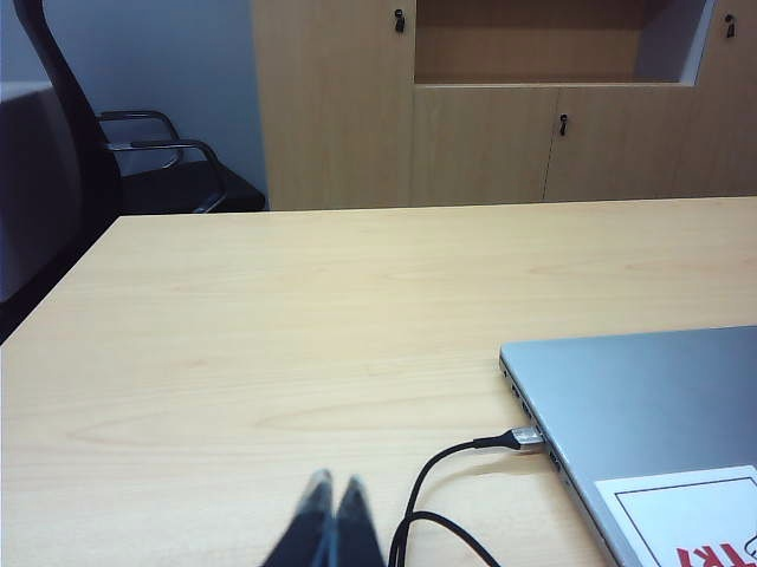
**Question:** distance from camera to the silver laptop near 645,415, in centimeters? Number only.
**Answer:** 32.4

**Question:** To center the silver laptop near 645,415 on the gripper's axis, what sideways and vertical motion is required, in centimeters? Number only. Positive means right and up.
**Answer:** 16.1, -14.6

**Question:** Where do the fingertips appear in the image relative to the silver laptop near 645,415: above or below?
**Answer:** below

